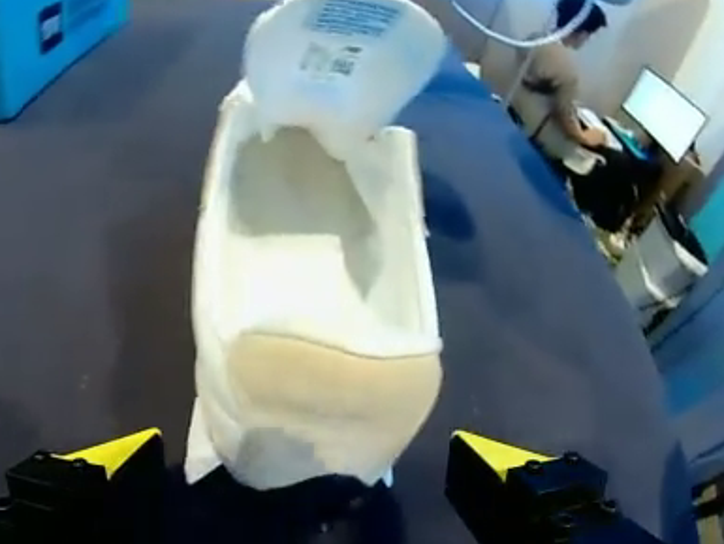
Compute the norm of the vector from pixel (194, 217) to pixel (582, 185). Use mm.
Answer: 2179 millimetres.
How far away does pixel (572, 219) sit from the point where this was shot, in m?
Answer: 0.413 metres.
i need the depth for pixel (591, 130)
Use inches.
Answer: 65.6 inches.
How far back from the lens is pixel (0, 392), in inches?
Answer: 5.2 inches.
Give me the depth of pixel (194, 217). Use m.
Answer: 0.249 metres.
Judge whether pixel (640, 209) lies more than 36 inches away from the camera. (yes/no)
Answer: Yes.
